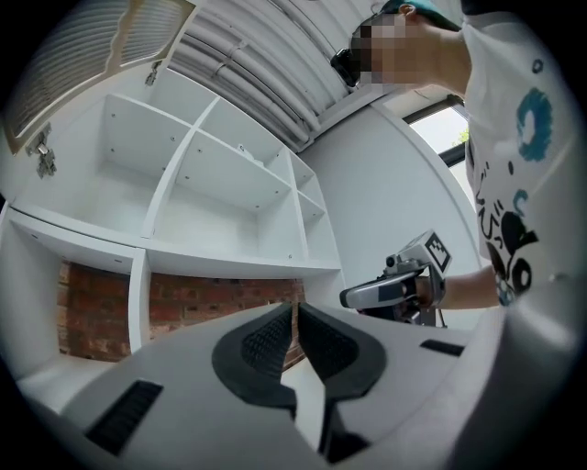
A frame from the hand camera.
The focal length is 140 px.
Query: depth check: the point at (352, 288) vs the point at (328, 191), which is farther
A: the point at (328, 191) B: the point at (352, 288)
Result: A
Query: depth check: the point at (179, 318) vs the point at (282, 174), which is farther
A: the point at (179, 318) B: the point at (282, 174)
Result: B
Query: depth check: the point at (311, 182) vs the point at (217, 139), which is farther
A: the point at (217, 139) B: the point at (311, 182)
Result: B
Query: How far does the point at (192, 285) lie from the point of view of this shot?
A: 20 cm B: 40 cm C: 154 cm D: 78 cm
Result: B
